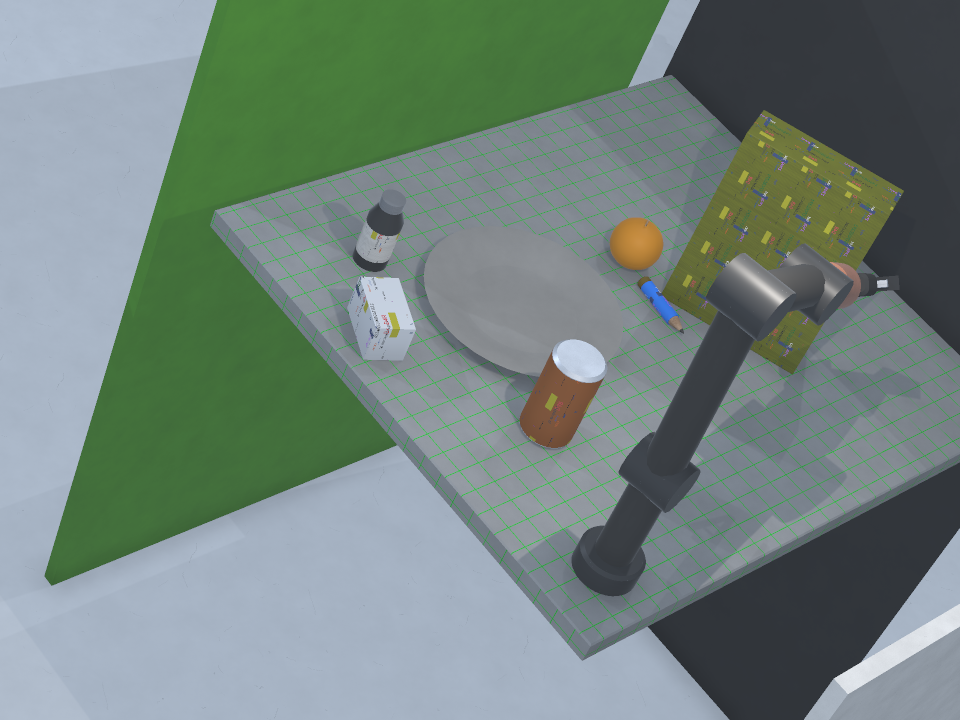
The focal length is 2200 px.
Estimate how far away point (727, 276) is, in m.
2.098
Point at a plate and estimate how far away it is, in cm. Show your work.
Pixel: (519, 297)
Opposite edges: (429, 254), (617, 348)
Apparent span = √((617 - 429)² + (348 - 254)²) = 210 px
Physical span ≈ 25.6 cm
Depth = focal length · physical span / apparent span = 2200 · 25.6 / 210 = 268.2 cm
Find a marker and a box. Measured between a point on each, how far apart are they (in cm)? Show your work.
Marker: at (660, 303), depth ≈ 276.9 cm
Box: at (381, 318), depth ≈ 252.6 cm
Offset in the image plane ≈ 34.0 cm
Depth offset = 276.9 - 252.6 = 24.3 cm
Total distance = √(offset in the image plane² + depth offset²) = √(34.0² + 24.3²) = 41.8 cm
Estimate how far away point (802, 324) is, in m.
2.731
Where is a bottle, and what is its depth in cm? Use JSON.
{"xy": [380, 232], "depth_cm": 261.5}
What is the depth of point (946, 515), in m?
3.014
